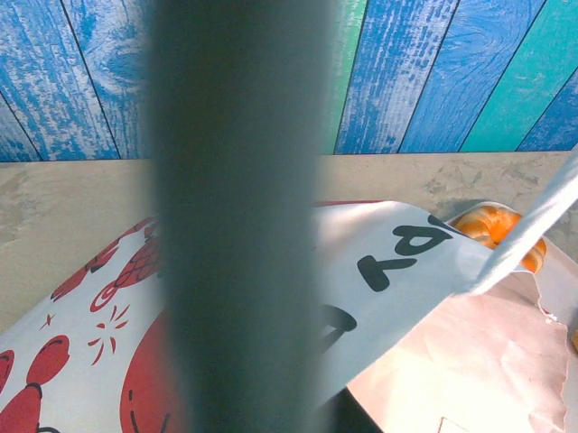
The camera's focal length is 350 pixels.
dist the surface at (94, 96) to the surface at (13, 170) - 13.8 cm
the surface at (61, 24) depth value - 32.9 cm
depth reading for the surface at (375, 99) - 43.4 cm
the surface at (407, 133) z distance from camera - 48.1 cm
